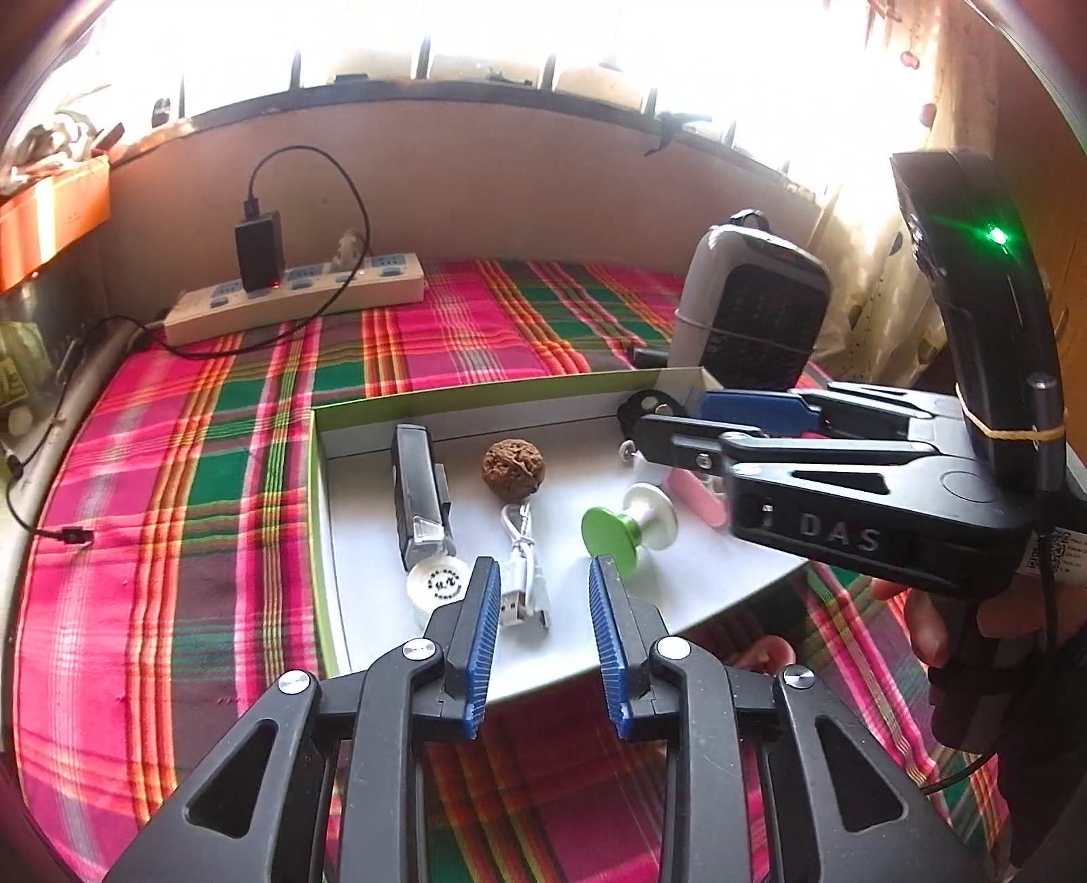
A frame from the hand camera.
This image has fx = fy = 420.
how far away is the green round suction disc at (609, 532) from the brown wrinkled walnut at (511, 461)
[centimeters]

The green round suction disc at (609, 532) lies at a distance from the brown wrinkled walnut at (511, 461) of about 5.5 cm.

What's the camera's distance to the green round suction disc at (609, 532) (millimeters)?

Along the camera's viewing axis, the green round suction disc at (609, 532) is 171 mm out.

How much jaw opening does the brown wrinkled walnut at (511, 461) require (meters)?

The brown wrinkled walnut at (511, 461) is roughly 0.028 m across.

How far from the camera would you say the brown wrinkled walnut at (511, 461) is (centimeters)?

The z-distance from the camera to the brown wrinkled walnut at (511, 461) is 19.0 cm.

